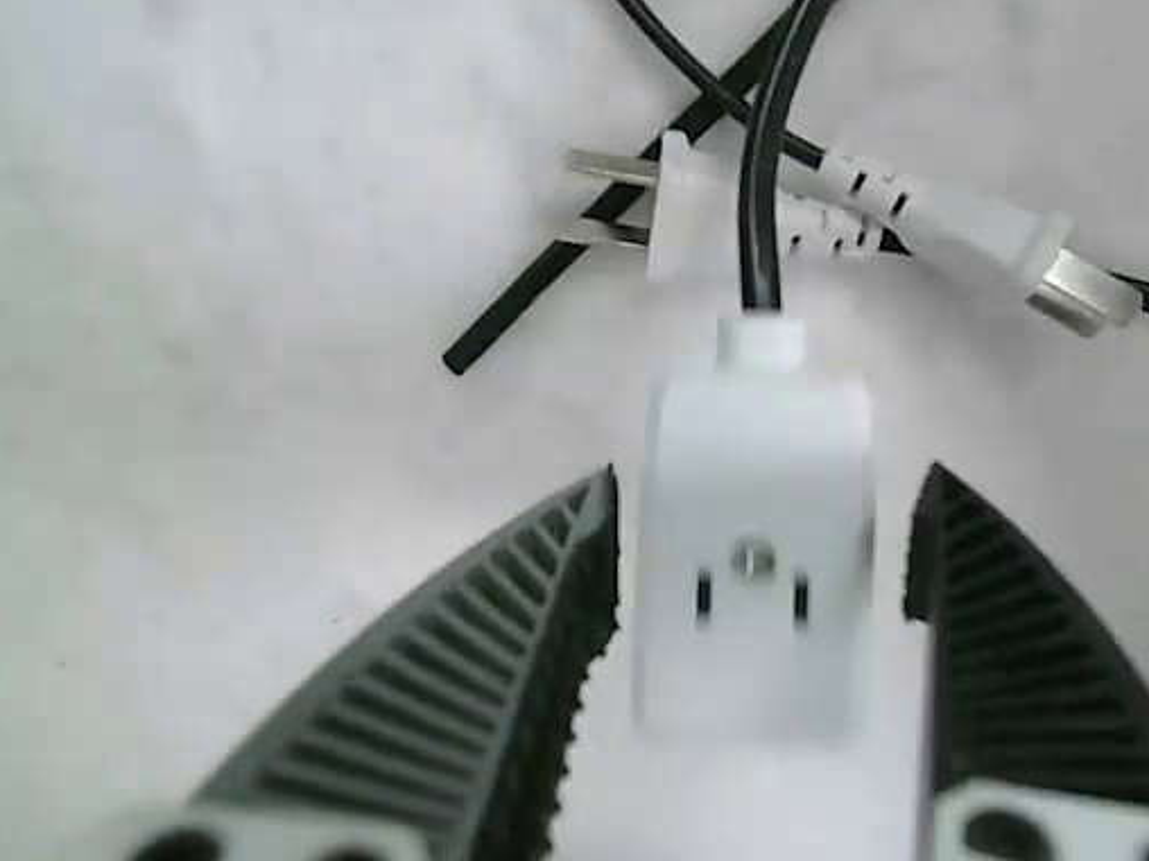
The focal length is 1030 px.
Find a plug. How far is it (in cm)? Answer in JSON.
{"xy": [754, 554], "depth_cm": 12.3}
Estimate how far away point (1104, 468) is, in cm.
18.3
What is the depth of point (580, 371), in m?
0.177
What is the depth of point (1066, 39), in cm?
15.6
